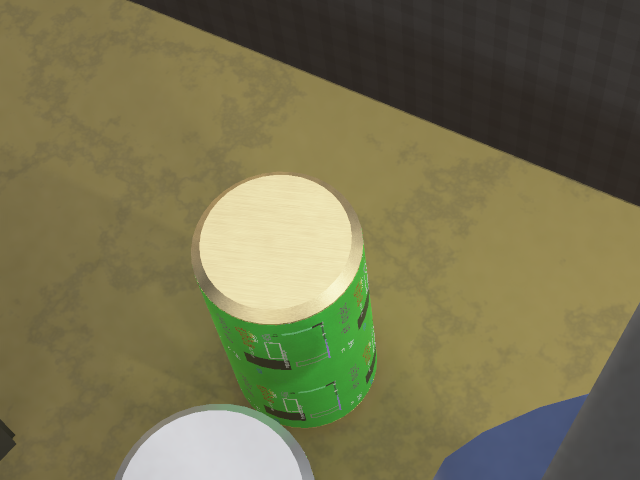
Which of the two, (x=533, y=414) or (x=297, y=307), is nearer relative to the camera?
(x=533, y=414)

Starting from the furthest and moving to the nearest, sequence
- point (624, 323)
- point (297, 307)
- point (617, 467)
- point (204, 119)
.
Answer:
point (204, 119) > point (624, 323) > point (297, 307) > point (617, 467)

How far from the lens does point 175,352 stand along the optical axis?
21.72 inches

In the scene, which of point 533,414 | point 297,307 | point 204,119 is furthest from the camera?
point 204,119

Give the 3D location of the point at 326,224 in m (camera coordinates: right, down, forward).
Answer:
(0.002, -0.006, 0.437)

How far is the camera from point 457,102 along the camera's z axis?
794mm

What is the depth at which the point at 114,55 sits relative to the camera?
2.106 ft

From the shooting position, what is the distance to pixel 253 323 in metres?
0.426

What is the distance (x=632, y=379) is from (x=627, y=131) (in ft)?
1.804

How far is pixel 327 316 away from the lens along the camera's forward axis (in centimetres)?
43.2

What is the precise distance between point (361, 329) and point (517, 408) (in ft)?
0.320

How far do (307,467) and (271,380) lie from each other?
0.239 ft

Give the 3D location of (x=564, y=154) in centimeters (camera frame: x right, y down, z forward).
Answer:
(16.5, -5.8, 77.9)

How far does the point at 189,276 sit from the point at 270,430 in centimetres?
17.2

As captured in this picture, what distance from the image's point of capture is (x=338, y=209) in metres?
0.440

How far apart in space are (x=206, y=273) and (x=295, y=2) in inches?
15.92

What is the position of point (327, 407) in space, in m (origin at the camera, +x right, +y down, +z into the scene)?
(0.003, 0.073, 0.505)

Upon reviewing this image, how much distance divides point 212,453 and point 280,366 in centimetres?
6.0

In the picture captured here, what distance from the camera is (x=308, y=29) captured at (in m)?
0.815

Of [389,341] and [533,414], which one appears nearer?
[533,414]

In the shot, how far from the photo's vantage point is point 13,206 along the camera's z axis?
0.600m

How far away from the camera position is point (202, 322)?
1.831 feet
